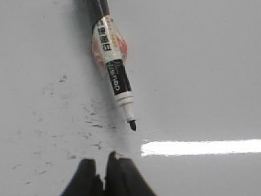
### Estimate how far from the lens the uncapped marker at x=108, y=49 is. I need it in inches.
12.7

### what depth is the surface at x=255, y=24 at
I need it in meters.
0.357

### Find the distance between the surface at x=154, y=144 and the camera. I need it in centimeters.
33.5

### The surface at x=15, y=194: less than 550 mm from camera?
yes

